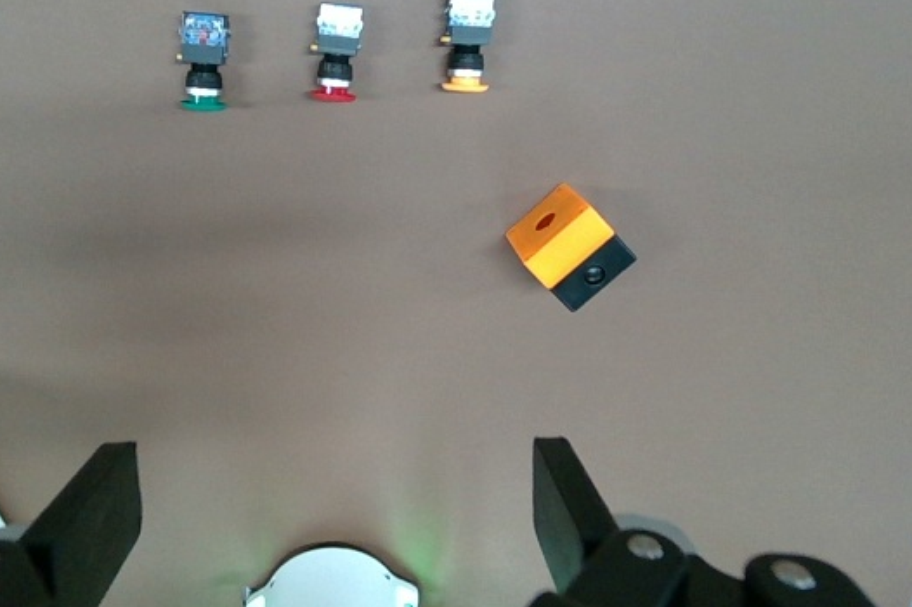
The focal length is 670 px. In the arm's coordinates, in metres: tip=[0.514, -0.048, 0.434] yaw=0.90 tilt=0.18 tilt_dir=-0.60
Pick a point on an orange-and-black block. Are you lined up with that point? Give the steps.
Orange-and-black block: at (562, 240)
Where the gripper would land: (356, 130)
Error right in the image ≈ 0.167 m
Error up in the image ≈ -0.079 m
Image right, in the arm's axes = (cos(yaw), sin(yaw)) = (cos(0.90), sin(0.90)) = (0.622, 0.783)
Image up, in the arm's axes = (-sin(yaw), cos(yaw)) = (-0.783, 0.622)
Move = error right × image right + error up × image up = 0.167 × (0.622, 0.783) + (-0.079) × (-0.783, 0.622) = (0.166, 0.082) m
Goal = tip + move = (0.514, -0.048) + (0.166, 0.082) = (0.680, 0.034) m
Length of the move = √(0.166² + 0.082²) = 0.185 m
Lined up (within 0.02 m)? 0.185 ≥ 0.02, so no
